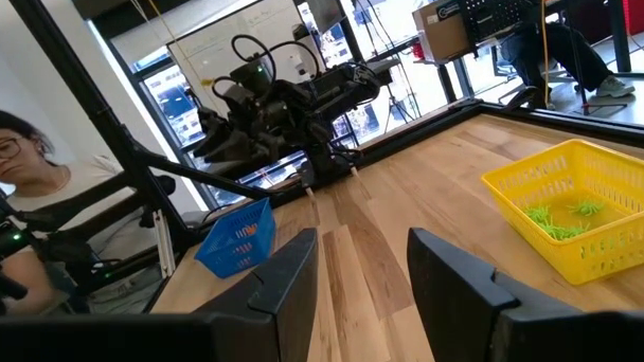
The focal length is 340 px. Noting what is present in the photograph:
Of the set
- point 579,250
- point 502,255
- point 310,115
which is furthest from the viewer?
point 310,115

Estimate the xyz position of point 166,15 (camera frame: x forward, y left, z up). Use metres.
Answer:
(3.234, 1.434, 1.534)

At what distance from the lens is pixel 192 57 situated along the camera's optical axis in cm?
297.4

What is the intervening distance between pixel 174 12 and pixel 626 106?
12.347 ft

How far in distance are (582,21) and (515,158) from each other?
341.8cm

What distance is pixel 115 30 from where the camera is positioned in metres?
3.221

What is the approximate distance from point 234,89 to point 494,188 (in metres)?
0.456

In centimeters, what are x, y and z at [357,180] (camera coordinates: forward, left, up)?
(70.7, -7.4, 0.1)

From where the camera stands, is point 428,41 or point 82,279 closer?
point 82,279

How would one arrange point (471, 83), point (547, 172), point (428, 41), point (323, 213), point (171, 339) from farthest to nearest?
point (471, 83) → point (428, 41) → point (323, 213) → point (547, 172) → point (171, 339)

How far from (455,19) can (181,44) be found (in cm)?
219.3

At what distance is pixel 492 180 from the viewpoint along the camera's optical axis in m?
0.377

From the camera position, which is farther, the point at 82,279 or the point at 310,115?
the point at 82,279

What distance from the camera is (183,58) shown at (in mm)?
2980

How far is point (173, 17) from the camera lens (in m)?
3.246

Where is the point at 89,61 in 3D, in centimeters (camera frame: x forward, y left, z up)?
(300.7, 198.6, 101.8)

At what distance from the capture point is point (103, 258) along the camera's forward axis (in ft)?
2.766

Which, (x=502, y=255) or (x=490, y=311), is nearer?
(x=490, y=311)

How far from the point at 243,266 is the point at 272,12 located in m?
2.769

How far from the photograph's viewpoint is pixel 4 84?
8.253ft

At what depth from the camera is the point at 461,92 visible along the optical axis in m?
3.505

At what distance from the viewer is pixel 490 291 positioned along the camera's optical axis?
0.213 feet

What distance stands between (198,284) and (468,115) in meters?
0.642
